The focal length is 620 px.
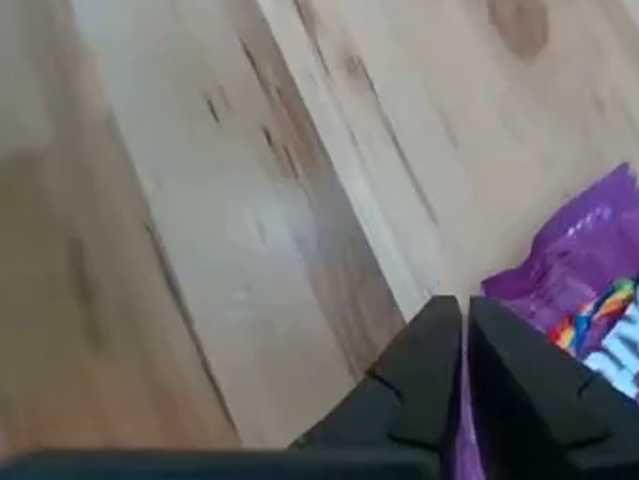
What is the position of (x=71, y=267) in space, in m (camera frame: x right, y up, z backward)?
(-0.056, -0.006, -0.152)

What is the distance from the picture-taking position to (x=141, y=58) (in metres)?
0.164

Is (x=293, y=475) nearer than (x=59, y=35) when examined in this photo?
Yes

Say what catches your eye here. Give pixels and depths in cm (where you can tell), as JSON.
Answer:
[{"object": "purple candy packet", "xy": [636, 330], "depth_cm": 13.4}, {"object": "wrapper", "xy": [464, 442]}]

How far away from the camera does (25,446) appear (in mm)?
142

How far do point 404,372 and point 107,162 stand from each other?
0.109m

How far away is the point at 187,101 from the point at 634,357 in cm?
12.5

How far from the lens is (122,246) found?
0.153 metres

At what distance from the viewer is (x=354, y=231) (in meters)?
0.152

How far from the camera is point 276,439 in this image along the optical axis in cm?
14.1

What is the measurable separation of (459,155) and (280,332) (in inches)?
2.48

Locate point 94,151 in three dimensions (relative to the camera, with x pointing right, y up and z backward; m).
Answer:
(-0.054, 0.022, -0.159)

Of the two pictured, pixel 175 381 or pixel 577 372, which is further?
pixel 175 381

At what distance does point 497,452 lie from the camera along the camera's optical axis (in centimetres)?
7.9

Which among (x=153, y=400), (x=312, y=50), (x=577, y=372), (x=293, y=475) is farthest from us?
(x=312, y=50)

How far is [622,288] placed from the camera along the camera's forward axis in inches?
5.43

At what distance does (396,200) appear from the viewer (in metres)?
0.154

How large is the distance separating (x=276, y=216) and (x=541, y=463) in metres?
0.101
